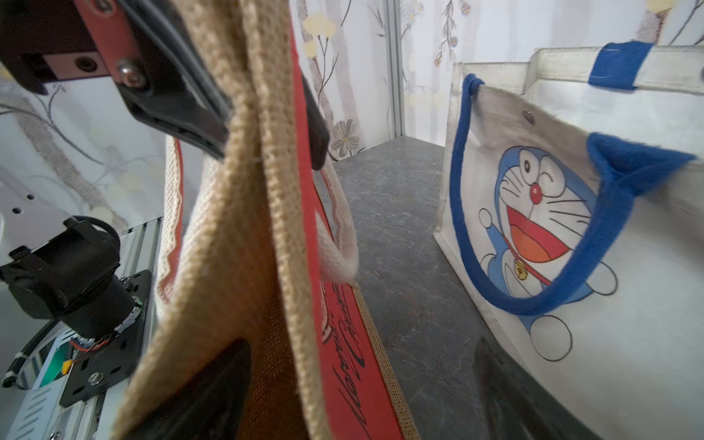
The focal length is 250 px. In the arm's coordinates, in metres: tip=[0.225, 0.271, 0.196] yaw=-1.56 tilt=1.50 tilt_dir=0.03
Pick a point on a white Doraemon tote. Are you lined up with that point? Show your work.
White Doraemon tote: at (572, 229)
Where the gripper would land, going straight down: below the picture
Gap right in the picture ~ 0.153 m
Gap up in the picture ~ 0.097 m
Picture right, in the arm's axes = (cos(yaw), sin(yaw)) = (cos(-1.56), sin(-1.56)) = (0.011, -1.000)
Picture up, in the arm's axes = (-sin(yaw), cos(yaw)) = (1.000, 0.011)
Move = gap right * picture right + gap up * picture up = 0.153 * (0.011, -1.000) + 0.097 * (1.000, 0.011) = (0.099, -0.152) m
Goal = tip + move = (0.225, 0.271) + (0.099, -0.152) = (0.324, 0.119) m
Distance to move = sqrt(0.099**2 + (-0.152)**2) = 0.181 m
Lined up (within 0.02 m)? 0.181 >= 0.02, so no
